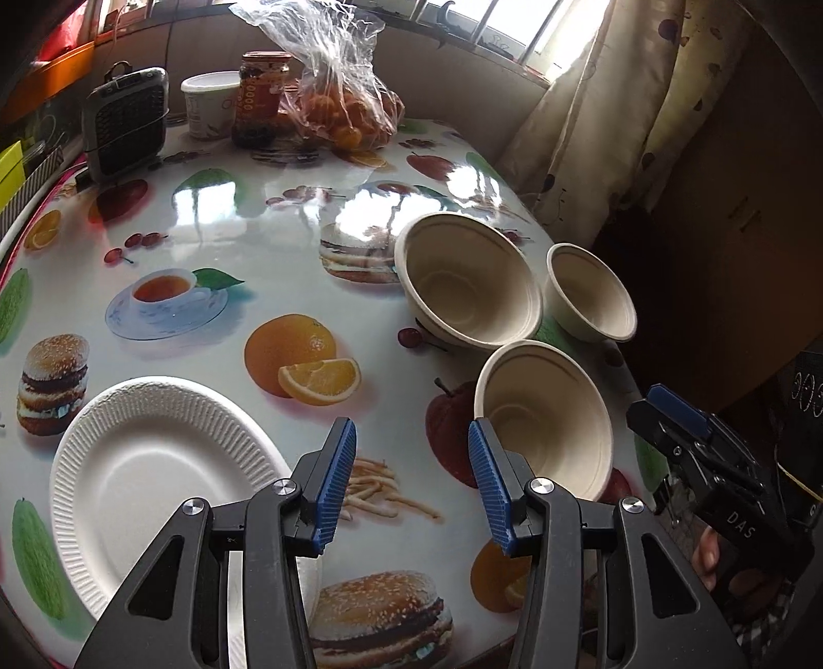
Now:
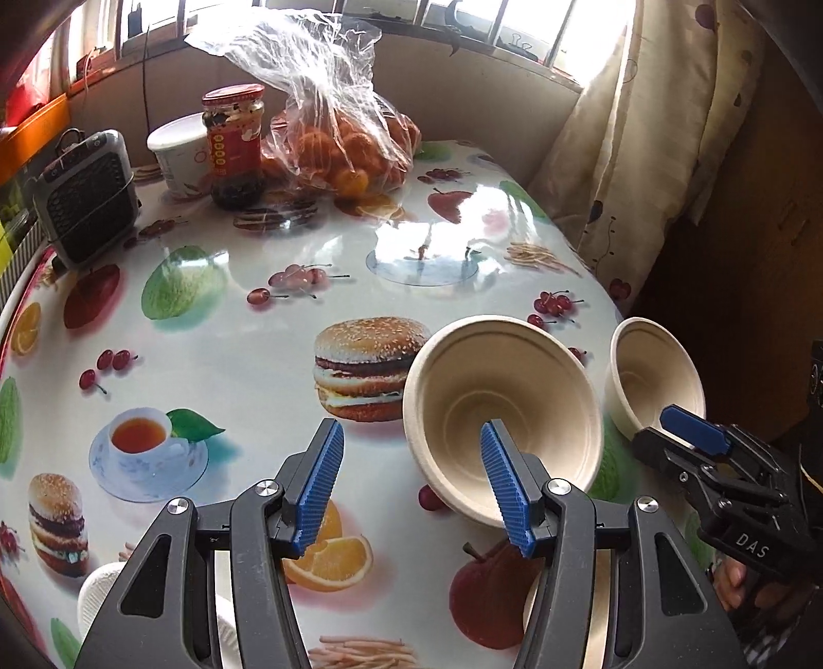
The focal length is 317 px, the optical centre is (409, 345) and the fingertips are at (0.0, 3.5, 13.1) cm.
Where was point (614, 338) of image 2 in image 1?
[550, 253]
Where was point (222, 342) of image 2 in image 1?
[244, 227]
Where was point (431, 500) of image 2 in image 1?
[409, 340]
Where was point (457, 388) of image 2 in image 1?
[430, 265]
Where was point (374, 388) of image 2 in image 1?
[364, 262]
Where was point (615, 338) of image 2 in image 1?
[550, 252]
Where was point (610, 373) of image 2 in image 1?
[549, 279]
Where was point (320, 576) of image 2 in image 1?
[314, 391]
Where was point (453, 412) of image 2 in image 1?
[425, 281]
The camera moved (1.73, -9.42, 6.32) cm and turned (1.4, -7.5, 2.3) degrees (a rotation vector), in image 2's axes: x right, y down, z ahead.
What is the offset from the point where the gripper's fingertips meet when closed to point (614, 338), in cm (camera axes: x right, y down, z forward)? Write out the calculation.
In image 1: (550, 253)
Lens distortion: too large to triangulate
Depth by eye ≈ 21.9 cm
Right of the camera ≈ 16.7 cm
Down from the camera ≈ -0.6 cm
Offset = (right, down, depth) − fingertips = (16.7, -0.6, 21.9) − (0.0, 3.5, 13.1) = (16.7, -4.1, 8.8) cm
Between the fingers? no
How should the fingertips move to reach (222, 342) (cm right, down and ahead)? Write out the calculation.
In image 1: (244, 227)
Lens distortion: too large to triangulate
Depth by eye ≈ 20.4 cm
Right of the camera ≈ -13.8 cm
Down from the camera ≈ -0.2 cm
Offset = (right, down, depth) − fingertips = (-13.8, -0.2, 20.4) − (0.0, 3.5, 13.1) = (-13.8, -3.7, 7.3) cm
Between the fingers? no
